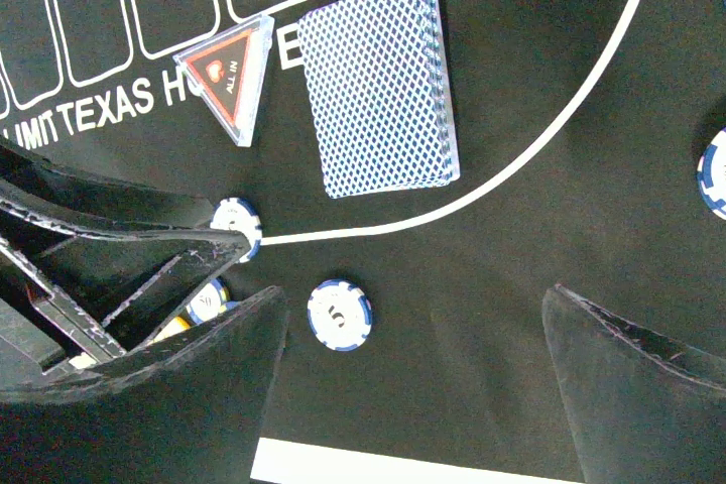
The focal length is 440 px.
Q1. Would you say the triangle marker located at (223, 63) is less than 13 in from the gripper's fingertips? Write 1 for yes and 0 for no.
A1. 1

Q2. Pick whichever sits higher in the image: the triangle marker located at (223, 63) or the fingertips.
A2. the triangle marker located at (223, 63)

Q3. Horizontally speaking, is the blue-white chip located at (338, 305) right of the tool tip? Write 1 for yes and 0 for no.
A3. 0

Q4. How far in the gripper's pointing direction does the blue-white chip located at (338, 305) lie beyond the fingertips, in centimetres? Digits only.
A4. 4.5

